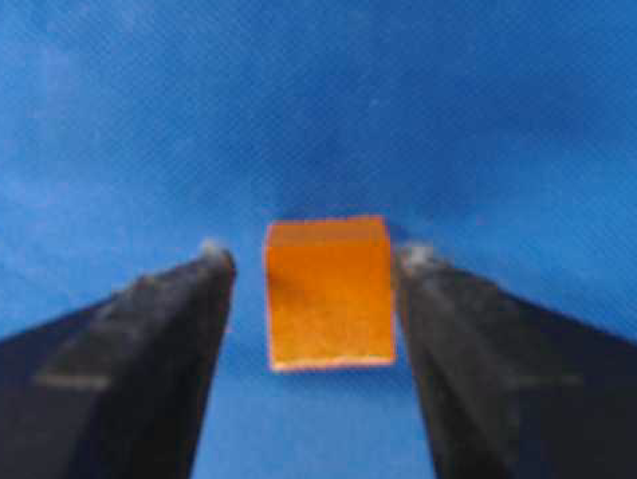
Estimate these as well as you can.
### What is the distance between the block at (329,293) and the spot at (260,338), measured point to point? (Unit: meters) Answer in JSON.
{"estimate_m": 0.032}

### distance from camera to the spot at (364,129)? (Unit: meters) Answer in JSON.
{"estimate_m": 0.189}

### Estimate the distance between the camera and the block at (329,293). (Unit: meters) Answer in JSON.
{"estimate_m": 0.172}

### Between the spot at (364,129) and the spot at (365,70), how far is it? (Unit: meters) Answer in JSON.
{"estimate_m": 0.013}

